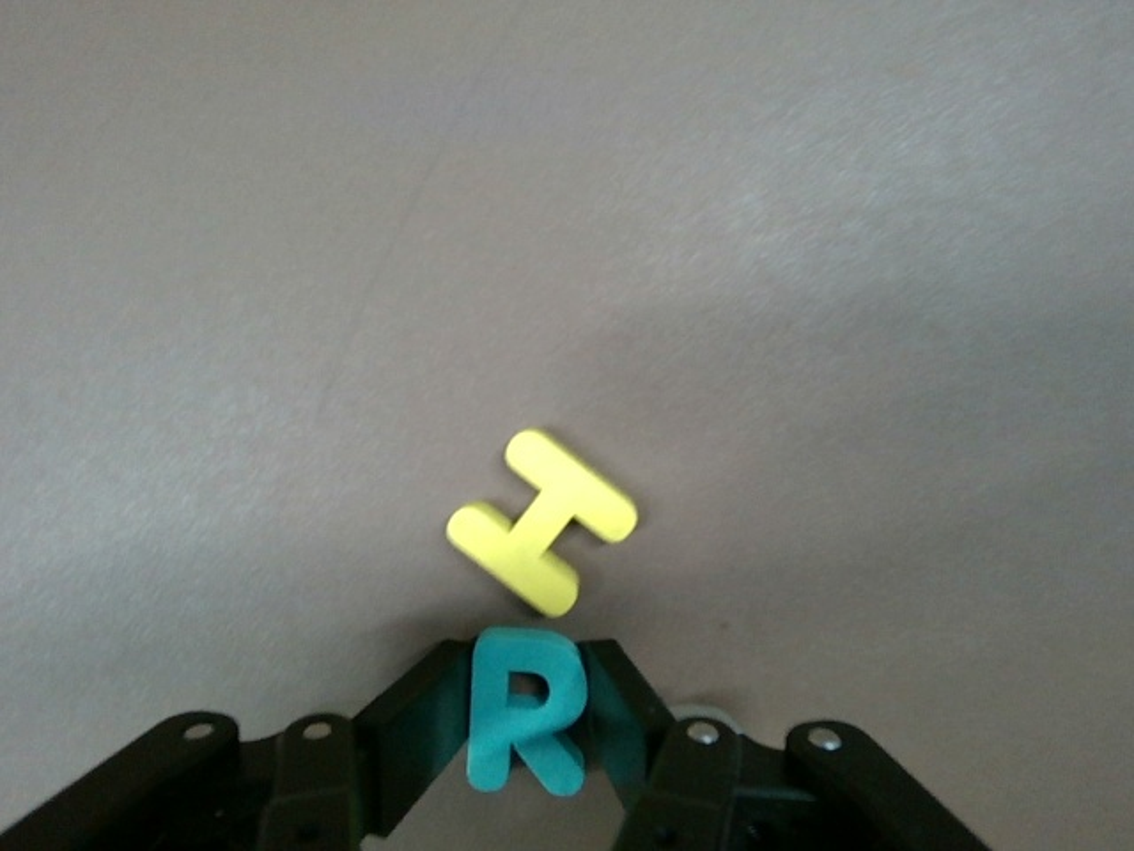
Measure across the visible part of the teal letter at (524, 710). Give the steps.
Real size ≈ 2.3 cm
Edge pixels: (471, 708), (579, 713)
Size in pixels = √((579 − 471)² + (713 − 708)²) = 108 px
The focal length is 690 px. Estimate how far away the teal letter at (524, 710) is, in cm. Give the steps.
Depth = focal length × real size / size in pixels = 690 × 2.3 / 108 = 14.7 cm
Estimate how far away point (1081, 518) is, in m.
0.149
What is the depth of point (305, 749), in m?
0.105
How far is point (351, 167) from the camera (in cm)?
14.9
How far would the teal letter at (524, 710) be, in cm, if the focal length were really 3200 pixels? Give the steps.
Depth = focal length × real size / size in pixels = 3200 × 2.3 / 108 = 68.1 cm
